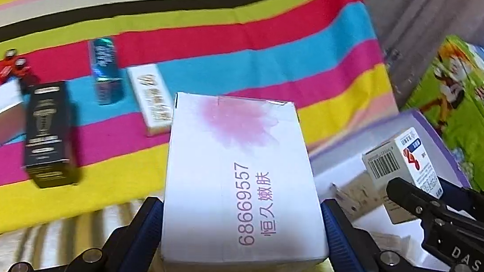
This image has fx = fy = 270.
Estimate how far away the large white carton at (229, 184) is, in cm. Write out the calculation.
True span ≈ 6.2 cm
Endpoints: (165, 189), (313, 178)
Span in the image = √((313 - 165)² + (189 - 178)²) = 148 px
Depth = focal length · true span / span in the image = 270 · 6.2 / 148 = 11.3 cm
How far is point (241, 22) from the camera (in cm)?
39.8
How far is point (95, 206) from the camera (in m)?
0.191
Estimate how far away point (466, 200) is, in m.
0.161
